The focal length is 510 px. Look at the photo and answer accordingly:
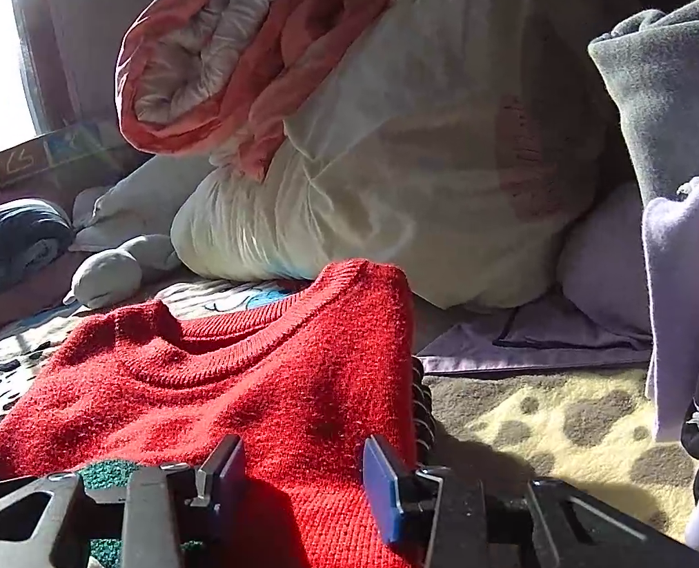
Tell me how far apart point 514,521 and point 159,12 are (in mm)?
647

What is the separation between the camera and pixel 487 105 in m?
0.357

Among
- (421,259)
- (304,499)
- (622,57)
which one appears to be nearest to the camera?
(304,499)

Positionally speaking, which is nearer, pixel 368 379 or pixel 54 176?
pixel 368 379

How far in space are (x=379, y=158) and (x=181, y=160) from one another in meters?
0.640

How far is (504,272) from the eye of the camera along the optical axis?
1.105 feet

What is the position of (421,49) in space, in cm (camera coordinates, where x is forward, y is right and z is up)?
(39.1, 6.2, 19.3)

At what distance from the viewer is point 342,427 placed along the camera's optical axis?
0.496 feet

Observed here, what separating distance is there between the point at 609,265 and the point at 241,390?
0.781 feet

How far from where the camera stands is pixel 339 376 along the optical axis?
0.546 feet

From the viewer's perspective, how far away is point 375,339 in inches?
6.97

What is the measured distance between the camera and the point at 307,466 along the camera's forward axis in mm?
140

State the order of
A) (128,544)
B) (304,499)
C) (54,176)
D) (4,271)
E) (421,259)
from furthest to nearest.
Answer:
(54,176) → (4,271) → (421,259) → (304,499) → (128,544)

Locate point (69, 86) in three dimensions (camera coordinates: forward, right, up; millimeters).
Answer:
(1299, -819, 612)

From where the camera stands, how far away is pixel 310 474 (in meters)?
0.138

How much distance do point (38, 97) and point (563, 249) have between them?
1.520m

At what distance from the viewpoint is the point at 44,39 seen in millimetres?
1238

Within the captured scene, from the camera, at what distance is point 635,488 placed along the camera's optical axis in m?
0.166

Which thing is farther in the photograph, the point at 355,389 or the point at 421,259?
the point at 421,259

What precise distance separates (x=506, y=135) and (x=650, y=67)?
0.664 feet

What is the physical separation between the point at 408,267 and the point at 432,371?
0.087m

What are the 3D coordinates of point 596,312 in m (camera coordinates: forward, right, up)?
(0.295, 0.154, -0.015)

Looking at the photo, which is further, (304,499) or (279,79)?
(279,79)
